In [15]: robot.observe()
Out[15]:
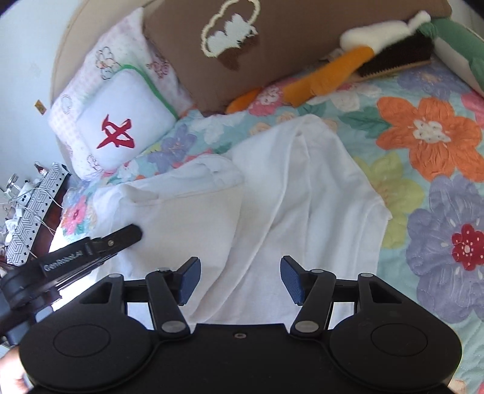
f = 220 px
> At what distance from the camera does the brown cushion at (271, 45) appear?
The camera is 33.1 cm from the brown cushion at (271, 45).
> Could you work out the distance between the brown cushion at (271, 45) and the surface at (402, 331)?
Somewhere around 44.4 cm.
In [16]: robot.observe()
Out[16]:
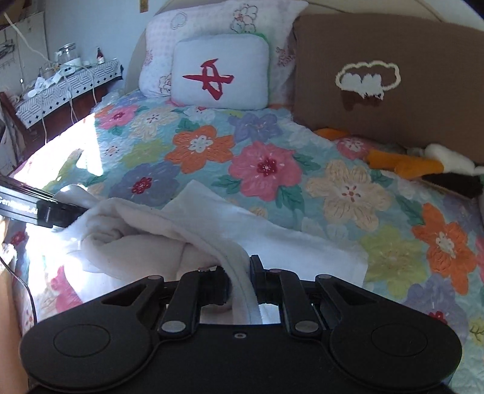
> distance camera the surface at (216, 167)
Maybe 44.9 cm.
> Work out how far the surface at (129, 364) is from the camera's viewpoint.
Around 3.9 cm.
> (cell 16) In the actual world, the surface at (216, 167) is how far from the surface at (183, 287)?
38.8 cm or so.
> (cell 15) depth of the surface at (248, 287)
The surface at (248, 287) sits about 22.8 cm away.
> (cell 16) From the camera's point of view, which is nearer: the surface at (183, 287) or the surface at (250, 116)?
The surface at (183, 287).
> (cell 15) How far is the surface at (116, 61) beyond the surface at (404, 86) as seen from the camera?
Roughly 20.1 cm.
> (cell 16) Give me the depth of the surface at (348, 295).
Looks like 7.7 cm.
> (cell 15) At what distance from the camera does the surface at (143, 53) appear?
44.9 cm or so.
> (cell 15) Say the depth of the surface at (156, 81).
Maybe 51.3 cm.
